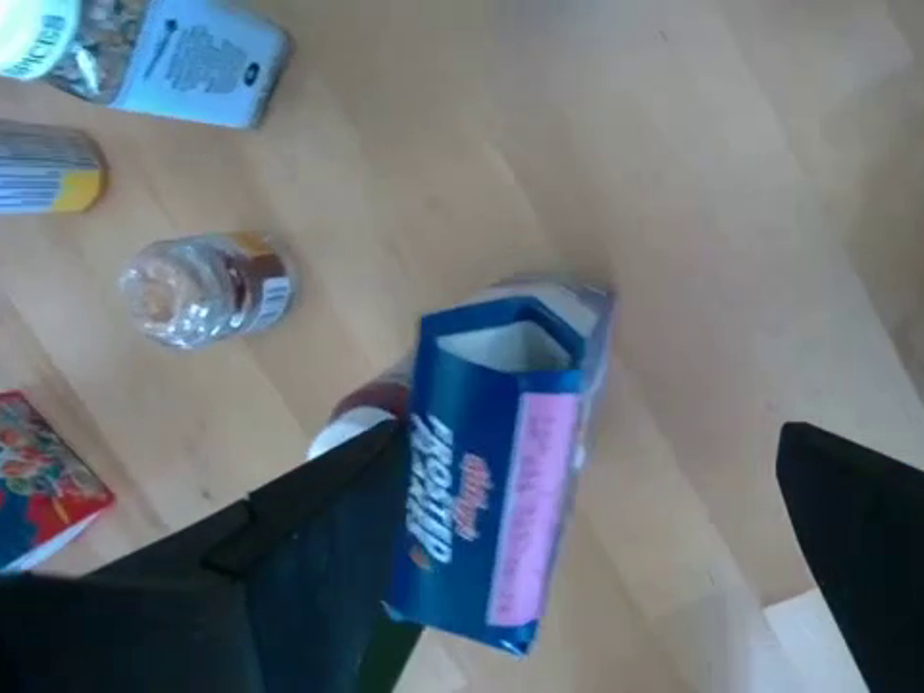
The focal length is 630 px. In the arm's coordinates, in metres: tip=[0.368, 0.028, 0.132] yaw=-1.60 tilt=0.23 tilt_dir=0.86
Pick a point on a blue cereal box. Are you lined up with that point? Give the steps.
Blue cereal box: at (513, 349)
Going straight down, the gripper lands at: (636, 314)
Offset right in the image ~ -0.021 m
Offset up in the image ~ 0.012 m (as if seen from straight overhead; perspective puts the point's pixel below the landing spot)
Image right, in the arm's axes = (cos(yaw), sin(yaw)) = (cos(-1.60), sin(-1.60)) = (-0.029, -1.000)
Image up, in the arm's axes = (-sin(yaw), cos(yaw)) = (1.000, -0.029)
Move = offset right * image right + offset up * image up = -0.021 * (-0.029, -1.000) + 0.012 * (1.000, -0.029) = (0.013, 0.021) m
Goal = tip + move = (0.368, 0.028) + (0.013, 0.021) = (0.381, 0.049) m
Distance to move = sqrt(0.013**2 + 0.021**2) = 0.025 m
Lined up (within 0.02 m)? 0.025 >= 0.02, so no
